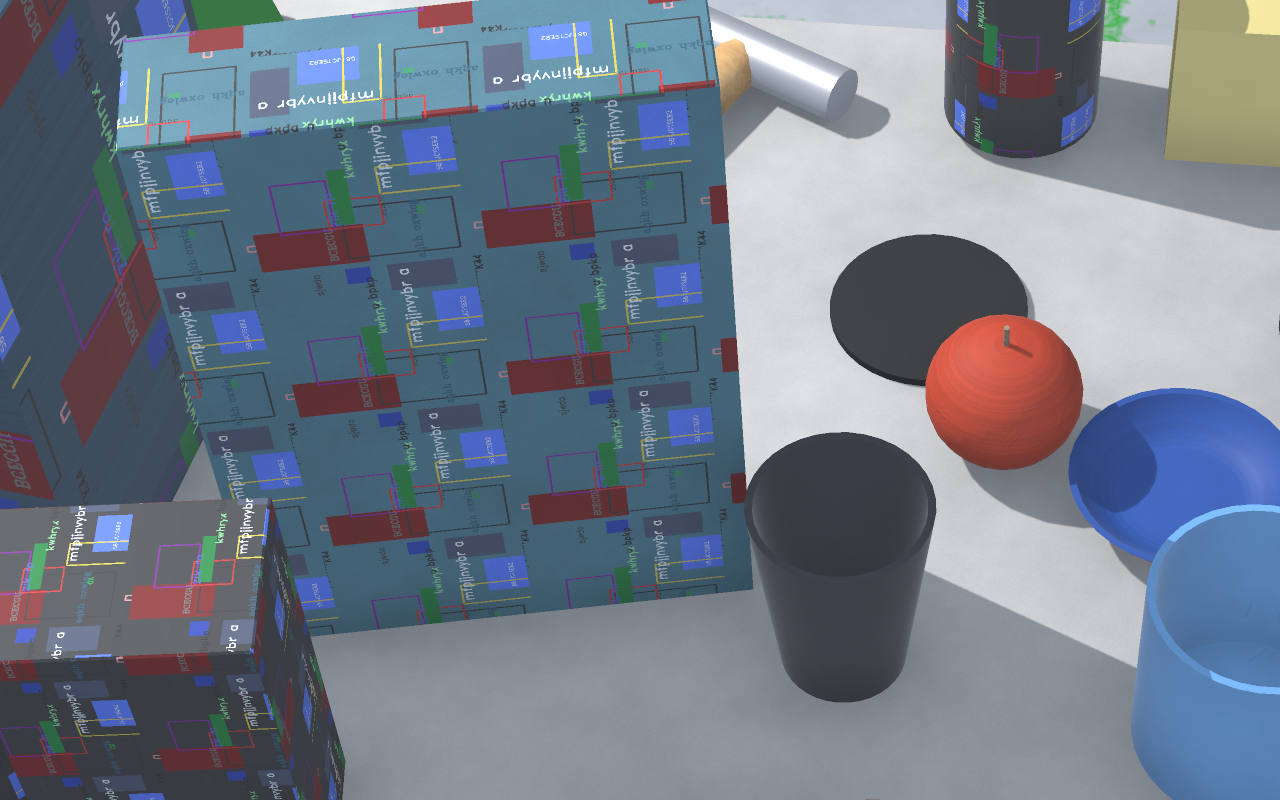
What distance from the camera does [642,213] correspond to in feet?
3.064

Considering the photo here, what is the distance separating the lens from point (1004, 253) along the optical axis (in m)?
1.216

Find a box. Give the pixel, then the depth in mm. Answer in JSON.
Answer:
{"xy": [455, 298], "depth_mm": 959}

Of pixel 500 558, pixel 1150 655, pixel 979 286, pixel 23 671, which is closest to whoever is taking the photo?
pixel 23 671

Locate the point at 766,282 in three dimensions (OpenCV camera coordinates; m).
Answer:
(0.057, -0.053, 1.215)

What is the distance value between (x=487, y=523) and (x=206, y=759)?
6.52 inches

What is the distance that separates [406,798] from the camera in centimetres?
105.2

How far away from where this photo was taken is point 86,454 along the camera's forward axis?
3.498 ft

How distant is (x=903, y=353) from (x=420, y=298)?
29.2cm

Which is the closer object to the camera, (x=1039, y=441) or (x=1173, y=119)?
(x=1039, y=441)

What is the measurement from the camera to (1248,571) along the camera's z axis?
3.385ft

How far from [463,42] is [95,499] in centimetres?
28.1

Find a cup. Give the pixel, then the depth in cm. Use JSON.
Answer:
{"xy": [841, 532], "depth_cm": 106.7}

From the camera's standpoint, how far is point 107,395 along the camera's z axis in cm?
107.6

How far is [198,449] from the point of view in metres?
1.175

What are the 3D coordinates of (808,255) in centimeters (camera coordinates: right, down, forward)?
(7.6, -6.5, 122.4)

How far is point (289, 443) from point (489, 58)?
18.6cm

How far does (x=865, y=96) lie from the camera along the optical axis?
1.288 meters

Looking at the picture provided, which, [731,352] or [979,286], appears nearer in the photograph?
[731,352]
